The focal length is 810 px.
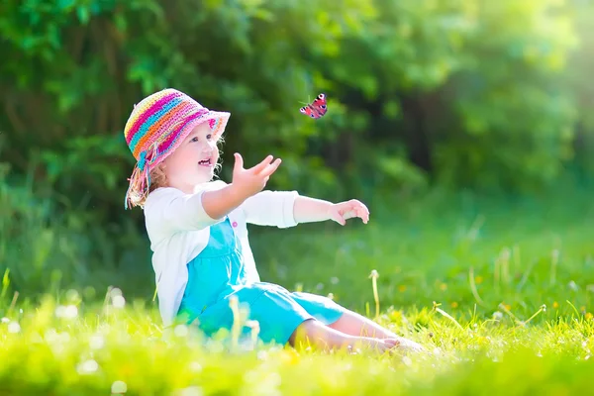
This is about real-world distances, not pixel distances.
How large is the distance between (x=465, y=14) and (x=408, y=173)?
6.28ft

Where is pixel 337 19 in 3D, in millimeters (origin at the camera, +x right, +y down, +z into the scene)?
(339, -1510, 6836)

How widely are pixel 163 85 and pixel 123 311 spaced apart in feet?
7.21

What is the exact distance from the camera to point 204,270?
11.1 ft

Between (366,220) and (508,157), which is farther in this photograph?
(508,157)

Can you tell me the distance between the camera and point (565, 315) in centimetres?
418

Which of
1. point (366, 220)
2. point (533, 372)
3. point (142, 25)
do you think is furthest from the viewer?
point (142, 25)

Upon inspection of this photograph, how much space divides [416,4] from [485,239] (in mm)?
2474

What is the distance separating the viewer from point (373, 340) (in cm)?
316

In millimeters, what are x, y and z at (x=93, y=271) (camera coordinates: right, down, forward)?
(-1482, 537, 5895)

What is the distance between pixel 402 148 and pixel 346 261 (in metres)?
3.44

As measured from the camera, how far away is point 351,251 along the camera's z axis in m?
6.73

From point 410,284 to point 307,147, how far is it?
12.9ft

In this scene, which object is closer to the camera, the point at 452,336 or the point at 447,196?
the point at 452,336

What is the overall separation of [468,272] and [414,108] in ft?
16.7

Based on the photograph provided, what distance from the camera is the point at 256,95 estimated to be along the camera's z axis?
6676 millimetres

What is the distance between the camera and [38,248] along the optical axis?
5352mm

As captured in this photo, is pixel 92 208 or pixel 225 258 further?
pixel 92 208

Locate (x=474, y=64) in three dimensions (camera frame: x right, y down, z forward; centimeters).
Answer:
(202, -151, 918)

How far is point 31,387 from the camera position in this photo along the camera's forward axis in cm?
242

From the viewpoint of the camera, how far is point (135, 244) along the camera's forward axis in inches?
253

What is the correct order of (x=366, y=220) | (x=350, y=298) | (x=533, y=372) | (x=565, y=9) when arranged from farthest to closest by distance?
(x=565, y=9) → (x=350, y=298) → (x=366, y=220) → (x=533, y=372)

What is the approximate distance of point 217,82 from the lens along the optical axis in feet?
21.1
